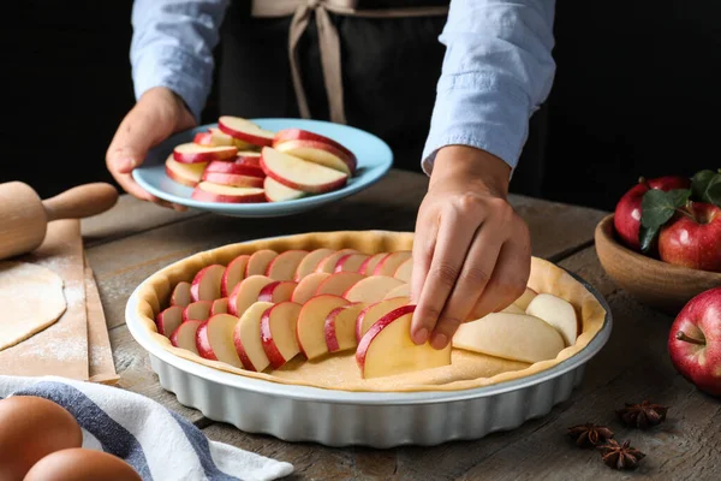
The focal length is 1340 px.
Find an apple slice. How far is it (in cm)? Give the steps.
Pixel: (510, 337)
Edges: (456, 332), (562, 342)
Span in pixels = sqrt((562 - 456)^2 + (342 - 332)^2) = 106 px
Actual span ≈ 6.6 cm
Depth = focal length * actual span / span in pixels = 1340 * 6.6 / 106 = 83.4 cm
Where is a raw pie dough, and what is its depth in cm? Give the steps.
Pixel: (344, 364)
Edges: (138, 300), (589, 339)
Span in pixels = sqrt((589 - 138)^2 + (339 - 300)^2) = 453 px
Actual span ≈ 28.2 cm
Depth = focal length * actual span / span in pixels = 1340 * 28.2 / 453 = 83.4 cm
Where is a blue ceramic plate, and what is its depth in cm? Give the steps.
Pixel: (341, 134)
Edges: (137, 182), (392, 158)
Span in pixels = sqrt((392 - 137)^2 + (182 - 158)^2) = 256 px
Actual span ≈ 21.7 cm
Depth = focal length * actual span / span in pixels = 1340 * 21.7 / 256 = 113.6 cm
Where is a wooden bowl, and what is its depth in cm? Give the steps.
Pixel: (649, 273)
Edges: (596, 245), (693, 296)
Span in pixels = sqrt((693 - 596)^2 + (296 - 245)^2) = 110 px
Actual span ≈ 7.3 cm
Depth = focal length * actual span / span in pixels = 1340 * 7.3 / 110 = 88.9 cm
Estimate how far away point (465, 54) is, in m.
0.909
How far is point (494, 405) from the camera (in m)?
0.760
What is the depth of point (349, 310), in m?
0.848
